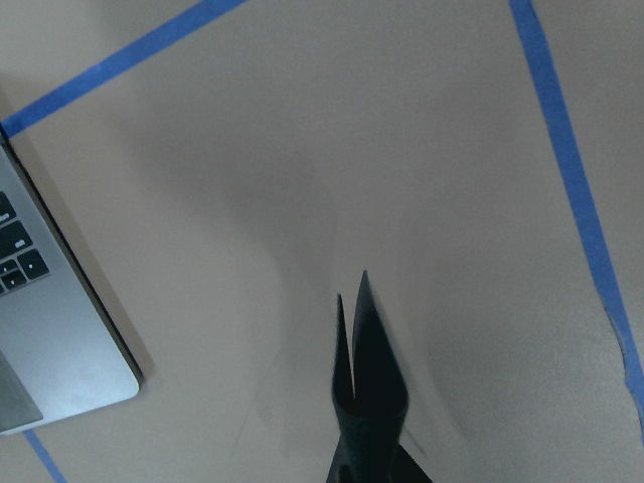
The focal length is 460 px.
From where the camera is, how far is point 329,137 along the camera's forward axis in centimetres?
23.1

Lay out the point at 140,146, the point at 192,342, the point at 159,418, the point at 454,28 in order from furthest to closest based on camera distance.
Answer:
1. the point at 159,418
2. the point at 192,342
3. the point at 140,146
4. the point at 454,28

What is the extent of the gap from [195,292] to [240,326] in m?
0.034

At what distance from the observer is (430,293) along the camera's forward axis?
24.7cm

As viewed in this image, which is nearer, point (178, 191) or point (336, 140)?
point (336, 140)

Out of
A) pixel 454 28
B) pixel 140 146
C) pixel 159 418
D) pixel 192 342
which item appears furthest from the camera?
pixel 159 418

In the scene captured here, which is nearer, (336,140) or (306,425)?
(336,140)

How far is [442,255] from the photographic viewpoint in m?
0.240

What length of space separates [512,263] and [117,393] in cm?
25.5

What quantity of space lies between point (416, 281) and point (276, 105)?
116 mm

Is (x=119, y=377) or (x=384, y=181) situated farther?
(x=119, y=377)

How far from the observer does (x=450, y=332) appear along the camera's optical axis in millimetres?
252

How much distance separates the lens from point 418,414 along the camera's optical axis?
0.894 feet

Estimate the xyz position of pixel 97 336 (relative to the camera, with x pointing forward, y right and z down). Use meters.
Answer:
(0.290, -0.141, 0.061)

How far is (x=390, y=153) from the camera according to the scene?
0.228m

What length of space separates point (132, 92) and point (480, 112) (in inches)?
6.93

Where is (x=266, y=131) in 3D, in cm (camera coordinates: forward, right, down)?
(23.6, -2.9, -5.5)

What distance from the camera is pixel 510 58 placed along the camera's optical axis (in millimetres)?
206

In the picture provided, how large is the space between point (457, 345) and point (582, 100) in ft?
0.446

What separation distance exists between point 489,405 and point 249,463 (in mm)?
161

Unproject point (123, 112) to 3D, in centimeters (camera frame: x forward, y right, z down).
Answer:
(24.8, -10.6, -6.8)

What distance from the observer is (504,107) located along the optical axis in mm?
212

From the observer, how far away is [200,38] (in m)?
0.228
